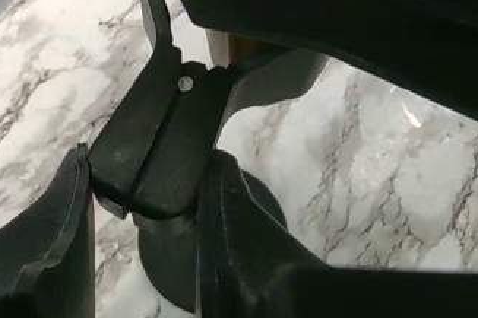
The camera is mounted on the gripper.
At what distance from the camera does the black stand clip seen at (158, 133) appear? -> Around 0.133 metres
